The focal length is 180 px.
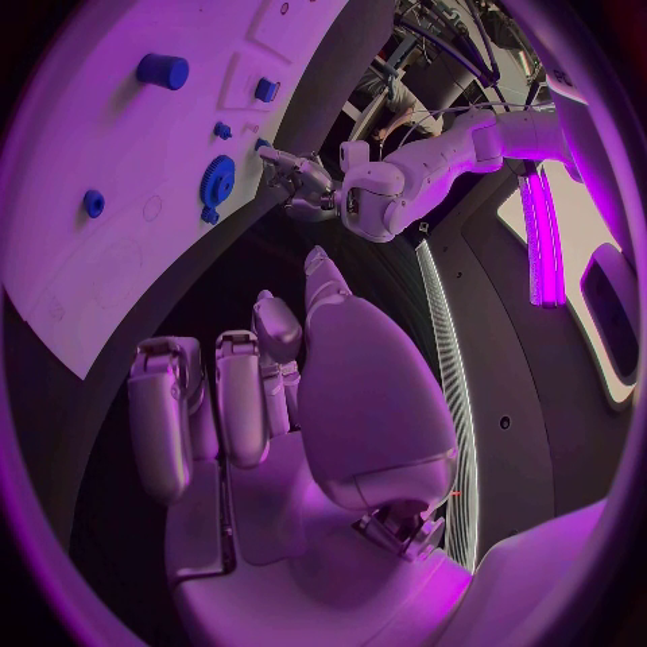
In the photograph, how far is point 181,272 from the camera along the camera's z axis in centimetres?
24.4

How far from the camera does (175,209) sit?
0.507ft

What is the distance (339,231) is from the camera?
1.242 meters

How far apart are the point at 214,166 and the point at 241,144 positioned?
61mm

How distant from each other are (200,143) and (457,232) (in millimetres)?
2940

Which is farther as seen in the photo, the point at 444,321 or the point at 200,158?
the point at 444,321

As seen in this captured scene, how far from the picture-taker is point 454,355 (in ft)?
4.340

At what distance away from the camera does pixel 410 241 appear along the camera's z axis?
271.6cm

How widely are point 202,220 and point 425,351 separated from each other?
56.49 inches

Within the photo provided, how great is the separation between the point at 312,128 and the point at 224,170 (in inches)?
13.79

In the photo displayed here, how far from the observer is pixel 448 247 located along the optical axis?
2.071 metres

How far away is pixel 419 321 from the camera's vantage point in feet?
4.668

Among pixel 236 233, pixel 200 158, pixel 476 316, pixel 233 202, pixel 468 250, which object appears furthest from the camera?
pixel 468 250

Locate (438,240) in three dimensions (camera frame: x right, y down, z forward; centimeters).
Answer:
(185.4, -102.0, 232.6)

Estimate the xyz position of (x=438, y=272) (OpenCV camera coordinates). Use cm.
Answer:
(157.5, -52.7, 203.4)

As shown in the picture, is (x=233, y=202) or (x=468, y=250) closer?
(x=233, y=202)

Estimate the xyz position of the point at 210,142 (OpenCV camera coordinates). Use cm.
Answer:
(-12.0, -16.2, 14.3)

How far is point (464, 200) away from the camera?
2.114m

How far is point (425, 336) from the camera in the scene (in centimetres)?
135.9

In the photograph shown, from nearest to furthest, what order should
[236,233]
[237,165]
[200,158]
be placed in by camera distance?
[200,158] < [237,165] < [236,233]

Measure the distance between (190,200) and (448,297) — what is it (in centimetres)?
223.8

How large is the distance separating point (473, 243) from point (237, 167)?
2.560 meters

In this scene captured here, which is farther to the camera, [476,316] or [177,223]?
[476,316]
